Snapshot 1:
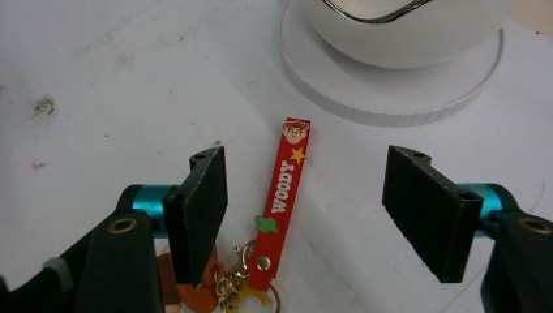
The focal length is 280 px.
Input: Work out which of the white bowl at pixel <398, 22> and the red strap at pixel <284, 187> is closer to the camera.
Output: white bowl
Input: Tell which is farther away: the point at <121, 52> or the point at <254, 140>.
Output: point at <121, 52>
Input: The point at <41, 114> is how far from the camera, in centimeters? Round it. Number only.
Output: 23
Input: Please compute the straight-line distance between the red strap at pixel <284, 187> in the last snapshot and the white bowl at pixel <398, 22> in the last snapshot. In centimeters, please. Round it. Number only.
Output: 11
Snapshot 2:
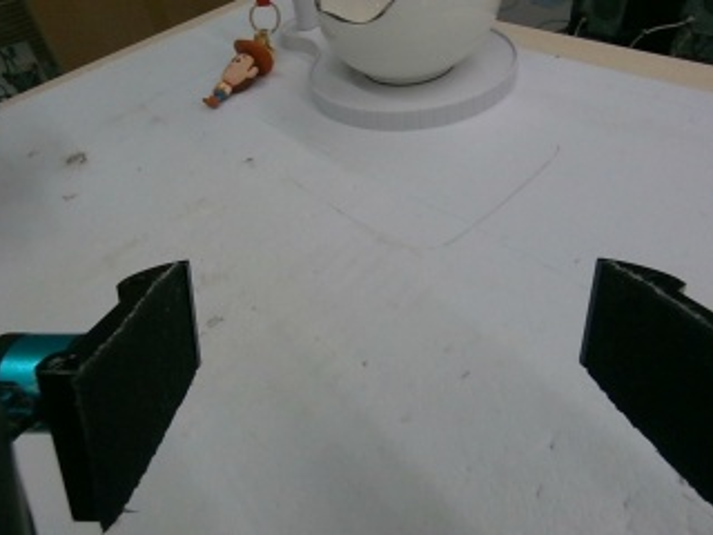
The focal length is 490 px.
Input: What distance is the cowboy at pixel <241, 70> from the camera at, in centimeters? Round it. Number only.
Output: 41
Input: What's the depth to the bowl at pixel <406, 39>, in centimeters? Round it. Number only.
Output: 32
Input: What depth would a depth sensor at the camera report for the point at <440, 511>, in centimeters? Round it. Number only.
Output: 17
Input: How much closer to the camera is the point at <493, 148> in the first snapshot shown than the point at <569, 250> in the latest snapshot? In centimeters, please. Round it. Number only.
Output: 6
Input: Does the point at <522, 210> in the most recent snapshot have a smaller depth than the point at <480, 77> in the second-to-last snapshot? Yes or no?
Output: No.
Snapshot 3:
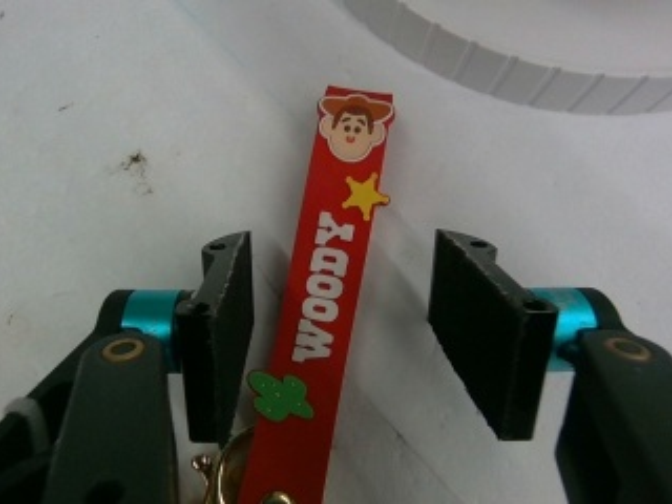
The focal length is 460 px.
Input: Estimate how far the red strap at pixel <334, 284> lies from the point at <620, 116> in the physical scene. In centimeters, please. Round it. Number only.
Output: 9
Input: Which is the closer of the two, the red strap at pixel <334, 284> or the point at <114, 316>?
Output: point at <114, 316>
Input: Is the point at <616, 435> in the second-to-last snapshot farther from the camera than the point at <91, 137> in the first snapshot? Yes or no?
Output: No.
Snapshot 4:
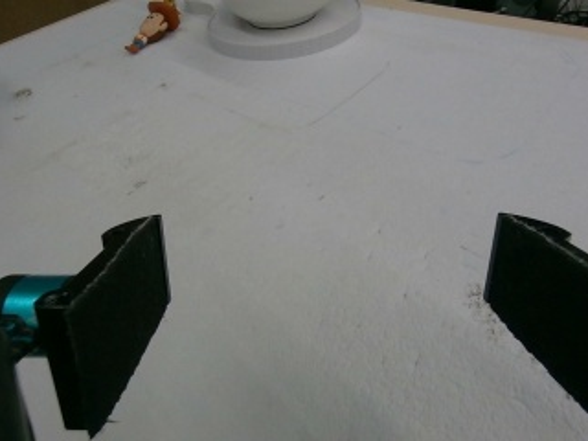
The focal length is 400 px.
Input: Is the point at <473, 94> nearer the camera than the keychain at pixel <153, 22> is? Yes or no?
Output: Yes.
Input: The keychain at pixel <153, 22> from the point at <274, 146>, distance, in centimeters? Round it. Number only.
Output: 27
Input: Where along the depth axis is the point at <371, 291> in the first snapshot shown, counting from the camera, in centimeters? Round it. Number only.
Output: 15
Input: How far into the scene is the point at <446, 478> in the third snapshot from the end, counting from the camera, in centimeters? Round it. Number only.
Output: 18
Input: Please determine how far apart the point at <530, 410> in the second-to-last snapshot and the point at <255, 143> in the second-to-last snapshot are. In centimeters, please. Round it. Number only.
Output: 9
